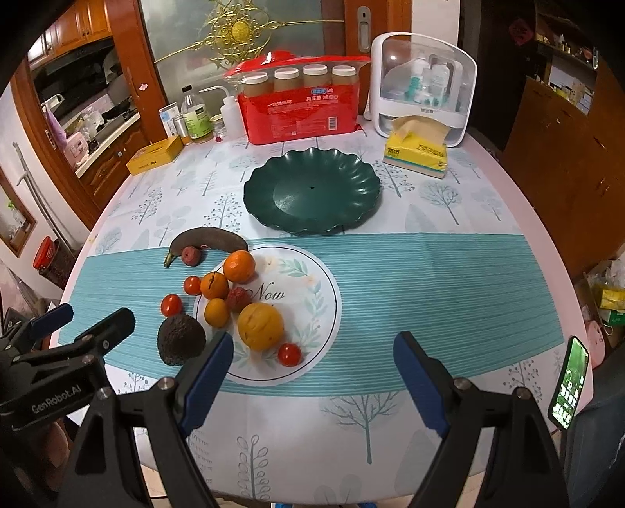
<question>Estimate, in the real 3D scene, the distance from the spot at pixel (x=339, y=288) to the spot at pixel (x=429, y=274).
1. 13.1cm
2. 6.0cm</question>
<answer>1.</answer>
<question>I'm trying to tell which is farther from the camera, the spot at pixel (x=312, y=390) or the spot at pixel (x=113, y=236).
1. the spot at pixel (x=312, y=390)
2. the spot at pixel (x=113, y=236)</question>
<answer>2.</answer>
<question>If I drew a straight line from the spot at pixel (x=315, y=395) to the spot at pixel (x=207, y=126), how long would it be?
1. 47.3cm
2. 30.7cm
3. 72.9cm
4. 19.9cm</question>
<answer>3.</answer>
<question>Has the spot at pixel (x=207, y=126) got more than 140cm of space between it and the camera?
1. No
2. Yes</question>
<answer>1.</answer>
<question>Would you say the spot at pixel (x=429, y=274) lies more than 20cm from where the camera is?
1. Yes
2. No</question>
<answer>1.</answer>
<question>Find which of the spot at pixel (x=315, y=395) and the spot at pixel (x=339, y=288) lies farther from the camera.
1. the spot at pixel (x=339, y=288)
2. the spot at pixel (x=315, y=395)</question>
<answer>1.</answer>
